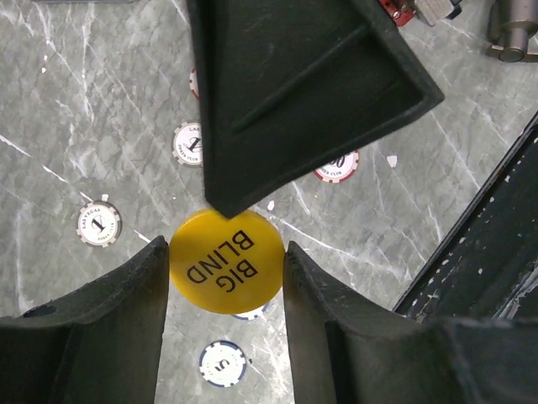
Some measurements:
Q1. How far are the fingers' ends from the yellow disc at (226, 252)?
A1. 0.005 meters.

